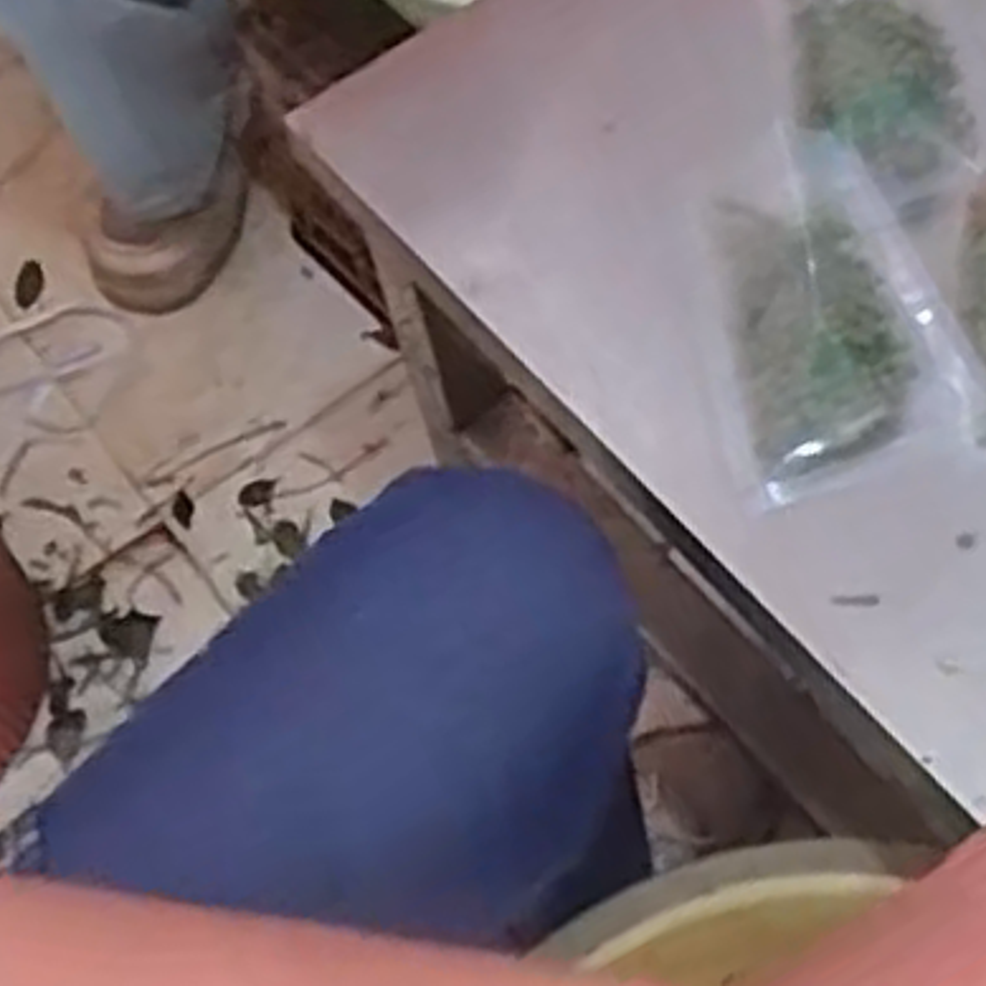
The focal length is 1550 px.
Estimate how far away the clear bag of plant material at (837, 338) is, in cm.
57.7
